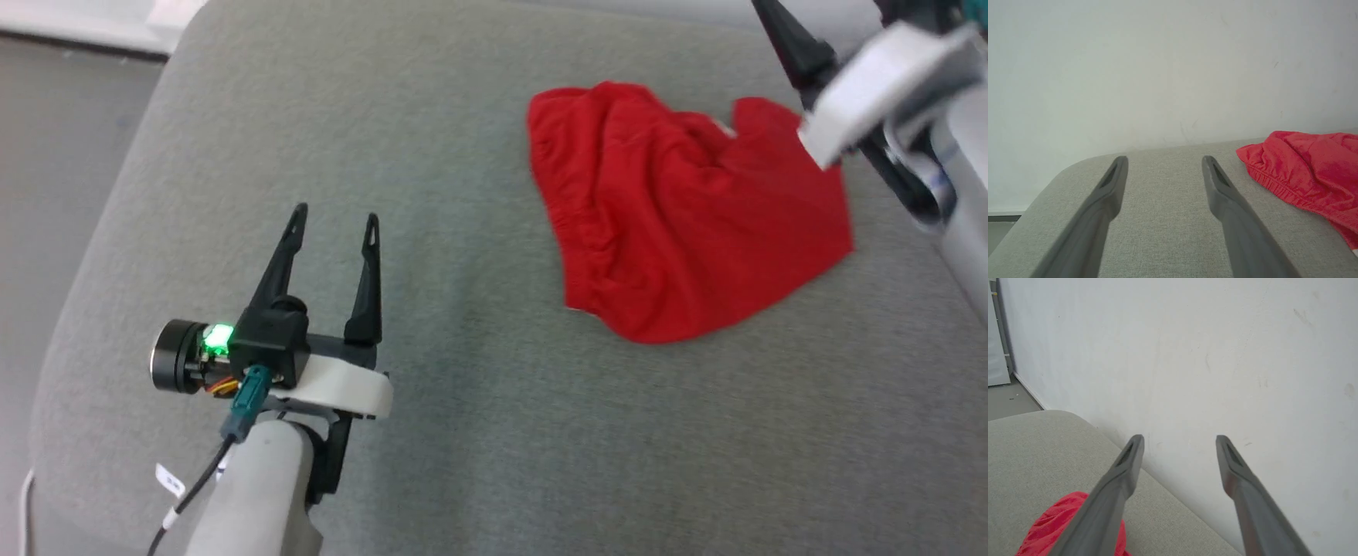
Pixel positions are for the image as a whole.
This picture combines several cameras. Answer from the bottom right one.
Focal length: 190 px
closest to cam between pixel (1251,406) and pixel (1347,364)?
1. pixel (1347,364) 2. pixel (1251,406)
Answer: 1
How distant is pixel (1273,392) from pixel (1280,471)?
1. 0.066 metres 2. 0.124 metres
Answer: 2
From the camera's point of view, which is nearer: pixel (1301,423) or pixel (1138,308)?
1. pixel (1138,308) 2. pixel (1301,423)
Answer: 2
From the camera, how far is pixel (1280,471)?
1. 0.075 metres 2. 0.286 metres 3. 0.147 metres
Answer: 2
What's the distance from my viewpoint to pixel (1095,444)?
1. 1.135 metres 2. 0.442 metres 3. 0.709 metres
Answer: 2
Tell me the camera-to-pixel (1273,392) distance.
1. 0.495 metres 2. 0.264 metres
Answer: 2
